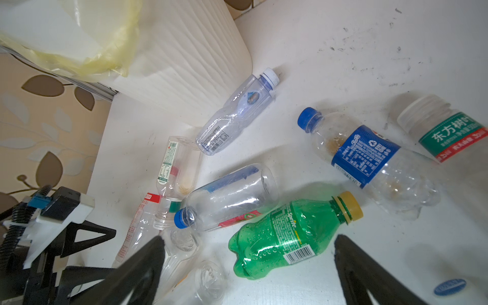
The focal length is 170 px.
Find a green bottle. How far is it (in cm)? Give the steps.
Pixel: (290, 236)
Edges: (237, 256), (359, 205)
Size in the image = √((359 - 237)² + (256 - 205)²) = 132 px
Real size ≈ 15.4 cm
Distance = focal length × real size / size in the image = 170 × 15.4 / 132 = 19.8 cm
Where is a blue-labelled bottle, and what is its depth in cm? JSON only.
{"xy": [392, 172], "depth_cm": 16.4}
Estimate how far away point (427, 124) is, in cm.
17.3
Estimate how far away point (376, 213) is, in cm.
20.7
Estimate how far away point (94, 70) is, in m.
0.189
